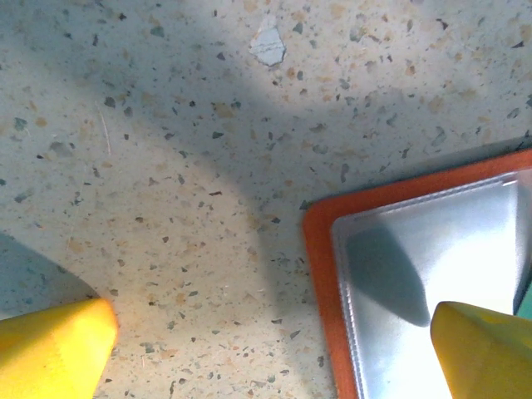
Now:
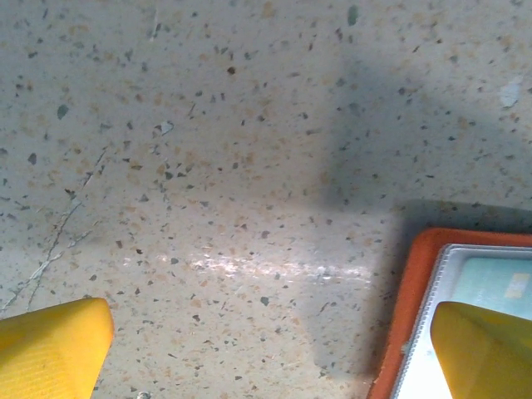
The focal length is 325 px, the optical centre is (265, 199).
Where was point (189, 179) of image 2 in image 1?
out of view
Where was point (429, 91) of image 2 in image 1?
[147, 86]
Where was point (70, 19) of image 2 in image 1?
out of view
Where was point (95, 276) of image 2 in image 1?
out of view
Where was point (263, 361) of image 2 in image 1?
out of view
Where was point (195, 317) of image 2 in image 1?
out of view
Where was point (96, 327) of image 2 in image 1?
on the gripper
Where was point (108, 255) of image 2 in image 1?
out of view
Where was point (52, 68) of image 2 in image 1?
out of view
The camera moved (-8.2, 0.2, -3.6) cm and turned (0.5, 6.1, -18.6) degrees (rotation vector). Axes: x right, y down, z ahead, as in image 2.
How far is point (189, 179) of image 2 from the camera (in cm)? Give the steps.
Match in image 1: out of view, so can't triangulate
Depth by eye ≈ 11.1 cm
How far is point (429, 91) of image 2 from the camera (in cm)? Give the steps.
Match in image 1: (147, 86)
Lens distortion: small
Without the rotation = (147, 86) rotated by (-0.5, -6.1, 18.6) degrees = (151, 46)
Shift in x = 151 − 429 = -278 px
Pixels from centre = 151 − 265 = -114 px
Depth = (focal length × move right − pixels from centre × move ahead) ÷ shift = (325 × (-8.2) − (-114) × (-3.6)) ÷ (-278) = (-2665 − 410.4) ÷ (-278) = -3075.4 ÷ (-278) = 11.1 cm
